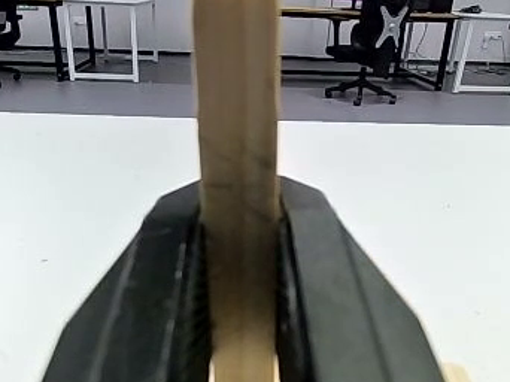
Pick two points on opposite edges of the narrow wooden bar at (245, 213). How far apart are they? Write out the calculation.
True span ≈ 1.3 cm
Edge pixels: (200, 215), (279, 212)
Span in pixels = √((279 - 200)² + (215 - 212)²) = 79 px
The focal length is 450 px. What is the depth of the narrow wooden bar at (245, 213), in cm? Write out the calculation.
Distance from the camera = focal length × true span / span in pixels = 450 × 1.3 / 79 = 7.4 cm
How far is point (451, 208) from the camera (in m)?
0.350
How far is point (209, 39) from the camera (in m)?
0.067
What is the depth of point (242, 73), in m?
0.068
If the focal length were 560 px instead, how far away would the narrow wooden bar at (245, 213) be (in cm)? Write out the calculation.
Distance from the camera = focal length × true span / span in pixels = 560 × 1.3 / 79 = 9.2 cm
